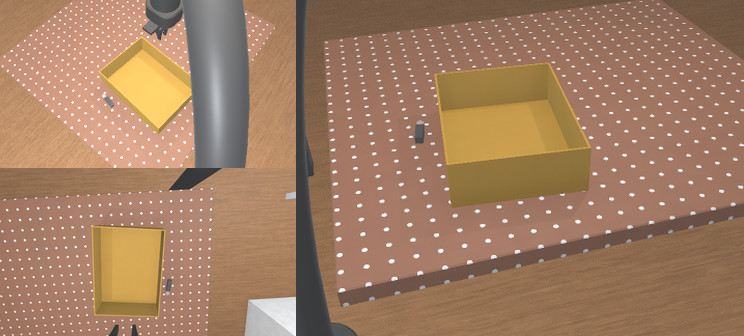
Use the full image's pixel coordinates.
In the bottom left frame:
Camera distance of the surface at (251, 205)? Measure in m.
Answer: 1.305 m
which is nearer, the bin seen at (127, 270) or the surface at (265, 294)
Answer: the bin seen at (127, 270)
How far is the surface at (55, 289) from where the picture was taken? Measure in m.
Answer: 0.524 m
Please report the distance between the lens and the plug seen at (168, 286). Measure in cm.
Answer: 51.7 cm
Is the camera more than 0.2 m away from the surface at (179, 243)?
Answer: yes
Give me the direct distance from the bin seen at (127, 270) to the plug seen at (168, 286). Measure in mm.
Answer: 155 mm
